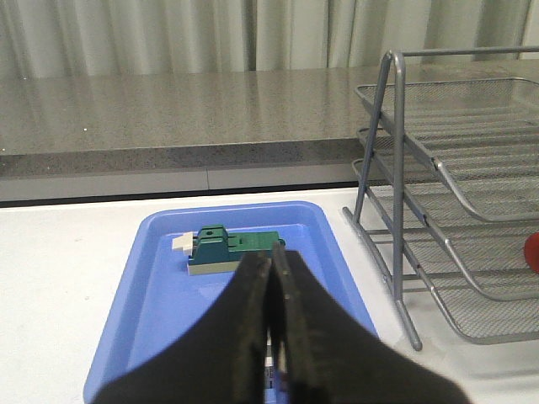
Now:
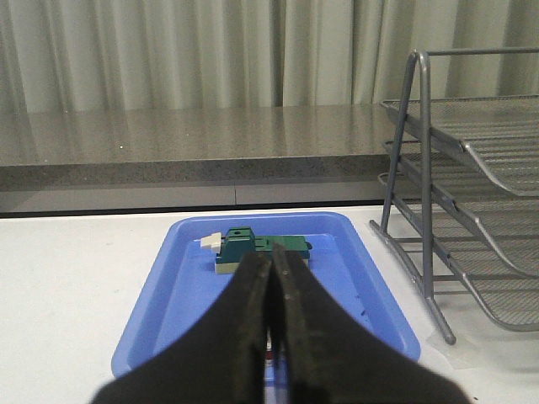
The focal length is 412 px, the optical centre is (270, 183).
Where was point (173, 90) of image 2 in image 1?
[138, 54]
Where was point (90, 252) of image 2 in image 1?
[58, 250]
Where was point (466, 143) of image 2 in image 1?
[439, 162]
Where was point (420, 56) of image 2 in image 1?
[395, 58]
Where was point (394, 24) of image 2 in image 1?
out of view
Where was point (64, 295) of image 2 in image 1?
[33, 303]
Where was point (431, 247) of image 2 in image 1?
[402, 253]
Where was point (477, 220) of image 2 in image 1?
[446, 240]
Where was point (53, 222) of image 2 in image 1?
[18, 214]
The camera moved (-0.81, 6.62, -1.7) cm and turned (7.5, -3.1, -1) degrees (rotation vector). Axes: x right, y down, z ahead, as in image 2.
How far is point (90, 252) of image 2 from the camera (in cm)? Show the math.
In image 1: (58, 250)
Lens distortion: small
Corrected for the turn = (58, 250) rotated by (-7.5, 3.1, 1) degrees = (78, 301)
Disparity in y = 301 - 252 = 49 px
Pixels from centre = 301 - 183 = 118 px
Depth = (focal length * move down - pixels from centre * move ahead) / disparity = (412 * 6.62 - 118 * (-1.7)) / 49 = (2727.44 - (-200.6)) / 49 = 2928.04 / 49 = 59.8 cm
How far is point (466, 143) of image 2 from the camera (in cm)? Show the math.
In image 1: (439, 162)
Lens distortion: small
Corrected for the turn = (439, 162) rotated by (-7.5, 3.1, 1) degrees = (466, 219)
Disparity in y = 219 - 143 = 76 px
Pixels from centre = 219 - 183 = 36 px
Depth = (focal length * move down - pixels from centre * move ahead) / disparity = (412 * 6.62 - 36 * (-1.7)) / 76 = (2727.44 - (-61.2)) / 76 = 2788.64 / 76 = 36.7 cm
